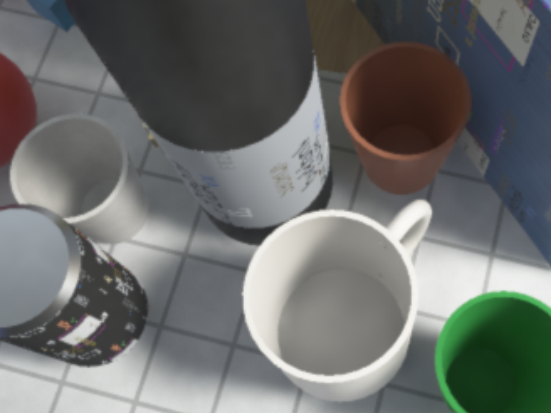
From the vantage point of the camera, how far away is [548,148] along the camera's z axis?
37.6 centimetres

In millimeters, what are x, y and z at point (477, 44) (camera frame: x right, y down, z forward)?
(104, -83, 386)

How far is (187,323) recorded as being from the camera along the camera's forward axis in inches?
19.07

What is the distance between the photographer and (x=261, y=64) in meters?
0.293

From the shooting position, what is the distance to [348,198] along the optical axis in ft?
1.630

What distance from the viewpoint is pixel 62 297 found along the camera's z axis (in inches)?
14.67

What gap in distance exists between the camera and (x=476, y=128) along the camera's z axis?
45.4 cm

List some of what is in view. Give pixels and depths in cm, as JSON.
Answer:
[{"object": "cup", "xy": [405, 113], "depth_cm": 49.1}, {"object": "box", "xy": [524, 7], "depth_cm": 32.2}, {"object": "can", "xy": [44, 287], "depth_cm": 37.3}]

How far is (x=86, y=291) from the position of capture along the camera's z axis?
389 millimetres

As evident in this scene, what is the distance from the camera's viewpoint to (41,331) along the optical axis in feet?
1.237

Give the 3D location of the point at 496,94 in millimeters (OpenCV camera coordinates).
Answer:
(117, -60, 399)
